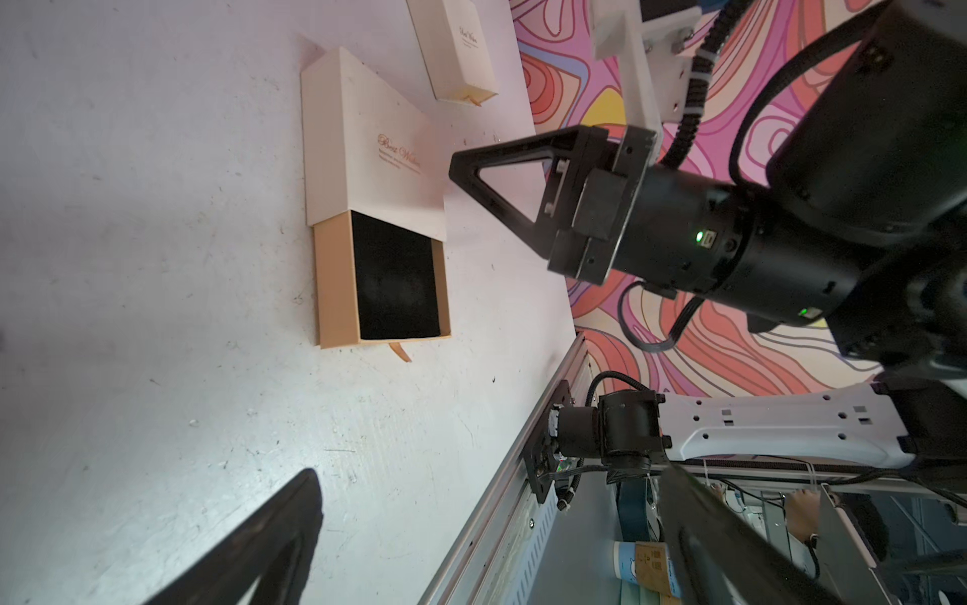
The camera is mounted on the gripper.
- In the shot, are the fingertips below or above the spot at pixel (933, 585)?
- The fingertips appear above the spot at pixel (933, 585) in the shot.
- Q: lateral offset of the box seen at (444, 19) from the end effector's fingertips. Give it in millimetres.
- Just about 38 mm left.
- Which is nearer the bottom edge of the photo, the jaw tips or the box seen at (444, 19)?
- The jaw tips are closer to the bottom edge than the box seen at (444, 19).
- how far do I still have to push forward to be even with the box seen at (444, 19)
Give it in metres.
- About 0.328 m.
